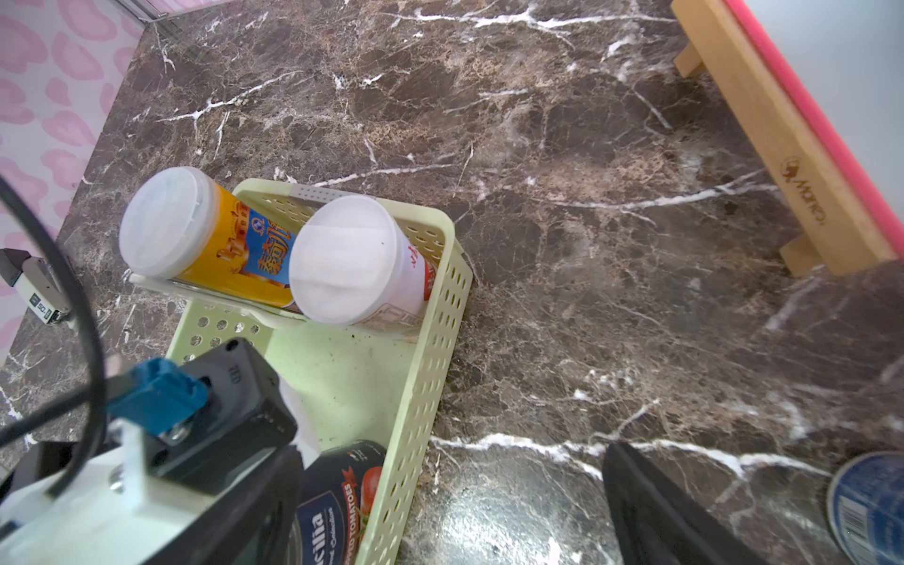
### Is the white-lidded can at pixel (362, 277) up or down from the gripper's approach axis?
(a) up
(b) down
a

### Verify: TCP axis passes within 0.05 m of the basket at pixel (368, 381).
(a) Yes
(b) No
b

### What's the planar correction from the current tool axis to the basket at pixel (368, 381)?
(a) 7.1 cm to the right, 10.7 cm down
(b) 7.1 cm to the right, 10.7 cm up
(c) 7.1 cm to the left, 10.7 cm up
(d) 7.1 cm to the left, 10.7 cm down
d

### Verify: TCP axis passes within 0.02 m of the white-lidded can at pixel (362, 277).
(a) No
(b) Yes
a

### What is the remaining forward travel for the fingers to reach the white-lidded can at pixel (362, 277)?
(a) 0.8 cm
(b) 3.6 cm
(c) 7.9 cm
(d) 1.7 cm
c

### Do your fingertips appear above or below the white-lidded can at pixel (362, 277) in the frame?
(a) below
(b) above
a

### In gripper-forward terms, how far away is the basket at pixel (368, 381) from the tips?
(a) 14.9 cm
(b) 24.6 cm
a

